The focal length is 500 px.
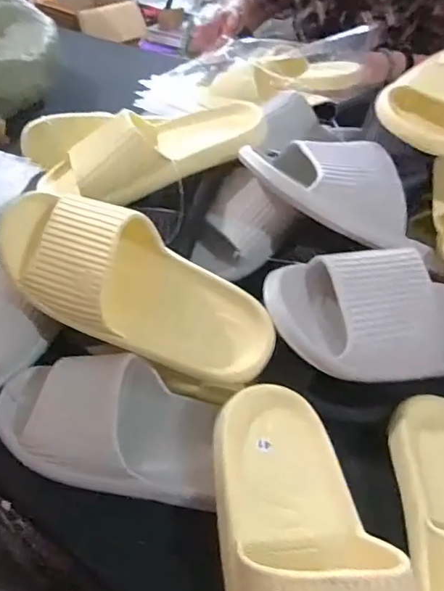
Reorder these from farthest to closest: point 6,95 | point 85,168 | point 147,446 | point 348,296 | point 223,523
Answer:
point 6,95 → point 85,168 → point 348,296 → point 147,446 → point 223,523

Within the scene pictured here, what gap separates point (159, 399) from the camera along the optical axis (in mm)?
408

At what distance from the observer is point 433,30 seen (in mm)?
1166

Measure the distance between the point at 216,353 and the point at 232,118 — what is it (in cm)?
27.3

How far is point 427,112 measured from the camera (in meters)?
0.55

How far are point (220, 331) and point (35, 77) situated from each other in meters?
0.82

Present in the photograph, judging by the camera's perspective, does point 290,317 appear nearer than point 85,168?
Yes

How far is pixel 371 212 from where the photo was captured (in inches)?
20.25

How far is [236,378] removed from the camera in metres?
0.42

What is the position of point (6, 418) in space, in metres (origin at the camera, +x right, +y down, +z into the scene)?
(-0.192, 0.110, 0.416)

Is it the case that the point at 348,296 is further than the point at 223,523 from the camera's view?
Yes

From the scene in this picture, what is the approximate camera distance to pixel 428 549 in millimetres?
355

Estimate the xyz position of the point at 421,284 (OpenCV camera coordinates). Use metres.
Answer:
(0.166, -0.007, 0.452)

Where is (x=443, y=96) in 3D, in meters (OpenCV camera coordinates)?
(0.221, -0.201, 0.554)

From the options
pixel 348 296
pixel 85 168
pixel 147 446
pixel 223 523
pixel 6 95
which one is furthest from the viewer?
pixel 6 95

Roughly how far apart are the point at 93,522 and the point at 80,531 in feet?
0.07

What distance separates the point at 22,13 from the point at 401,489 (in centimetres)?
108.9

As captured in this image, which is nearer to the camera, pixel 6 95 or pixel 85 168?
pixel 85 168

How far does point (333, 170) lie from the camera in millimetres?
519

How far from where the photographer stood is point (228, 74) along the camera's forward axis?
95.2 centimetres

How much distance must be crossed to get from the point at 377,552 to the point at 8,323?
14.20 inches

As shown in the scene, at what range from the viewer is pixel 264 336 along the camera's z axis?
0.42m

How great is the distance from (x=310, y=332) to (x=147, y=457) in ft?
0.57
